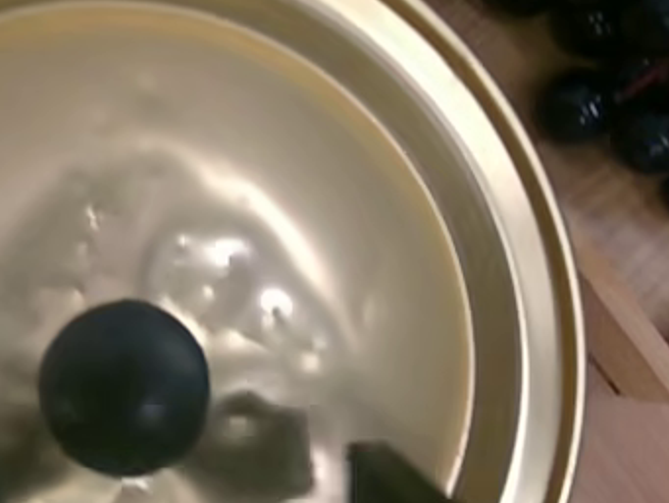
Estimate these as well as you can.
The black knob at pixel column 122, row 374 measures 27 millimetres across.
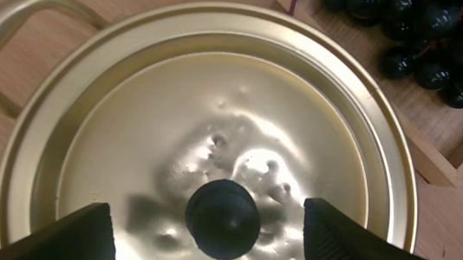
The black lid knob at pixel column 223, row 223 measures 23 millimetres across.
